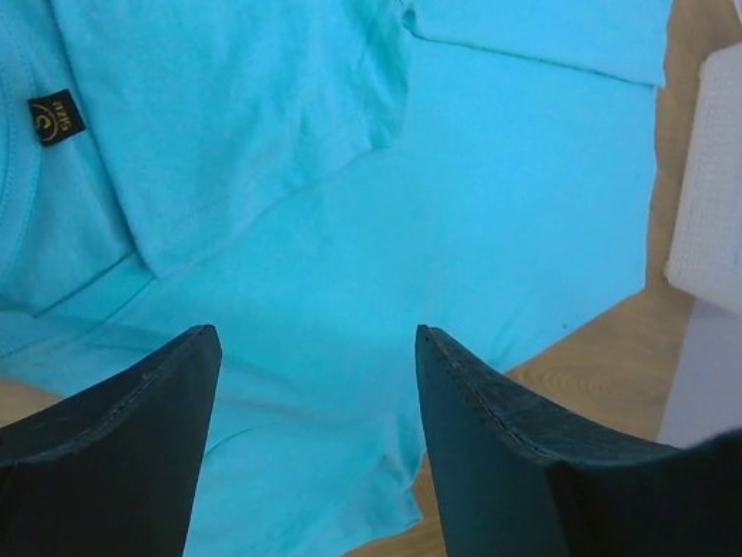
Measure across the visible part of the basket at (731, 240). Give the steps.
Physical span ≈ 29.3 cm
Opposite edges: (727, 49), (727, 309)
Apparent span = 309 - 49 = 260 px
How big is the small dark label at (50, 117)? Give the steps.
Physical span ≈ 1.5 cm
Opposite edges: (35, 124), (77, 108)
Apparent span = √((77 - 35)² + (124 - 108)²) = 45 px
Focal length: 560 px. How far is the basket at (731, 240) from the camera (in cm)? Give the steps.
Depth = focal length × physical span / apparent span = 560 × 29.3 / 260 = 63.1 cm
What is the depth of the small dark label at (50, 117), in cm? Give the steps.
Depth = focal length × physical span / apparent span = 560 × 1.5 / 45 = 18.7 cm
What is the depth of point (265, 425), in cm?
29.2
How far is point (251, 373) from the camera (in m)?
0.280
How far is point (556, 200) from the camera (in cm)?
46.3
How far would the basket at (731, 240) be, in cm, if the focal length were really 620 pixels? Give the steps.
Depth = focal length × physical span / apparent span = 620 × 29.3 / 260 = 69.9 cm
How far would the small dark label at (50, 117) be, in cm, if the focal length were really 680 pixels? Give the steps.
Depth = focal length × physical span / apparent span = 680 × 1.5 / 45 = 22.7 cm
